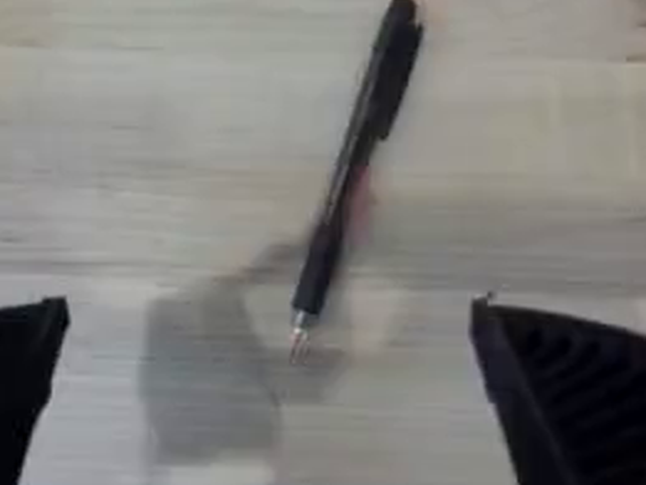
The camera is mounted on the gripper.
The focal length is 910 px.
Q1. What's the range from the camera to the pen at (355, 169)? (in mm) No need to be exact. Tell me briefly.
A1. I'd estimate 352 millimetres.

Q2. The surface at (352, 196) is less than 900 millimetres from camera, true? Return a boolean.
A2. true

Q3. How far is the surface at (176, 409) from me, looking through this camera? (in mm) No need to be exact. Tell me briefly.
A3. About 353 millimetres from the camera.

